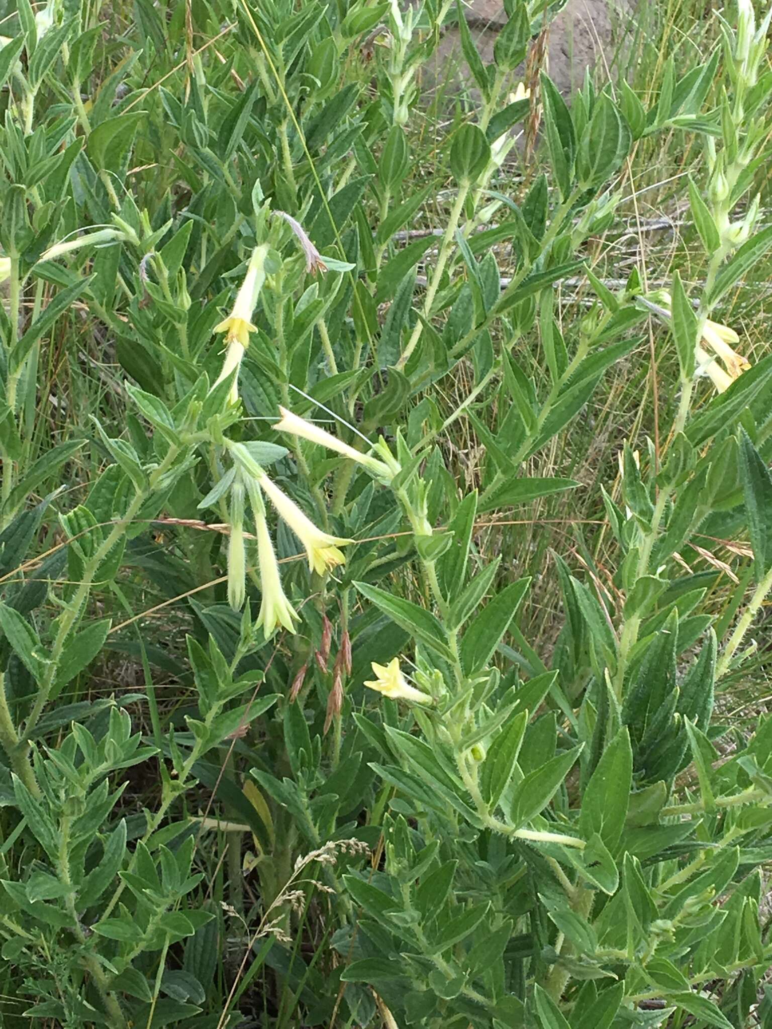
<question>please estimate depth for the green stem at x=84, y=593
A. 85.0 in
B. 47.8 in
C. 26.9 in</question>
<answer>C</answer>
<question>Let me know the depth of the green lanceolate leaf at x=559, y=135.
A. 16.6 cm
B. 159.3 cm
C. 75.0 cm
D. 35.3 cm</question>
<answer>C</answer>
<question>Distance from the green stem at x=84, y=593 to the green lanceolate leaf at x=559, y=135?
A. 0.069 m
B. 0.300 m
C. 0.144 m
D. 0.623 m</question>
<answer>B</answer>
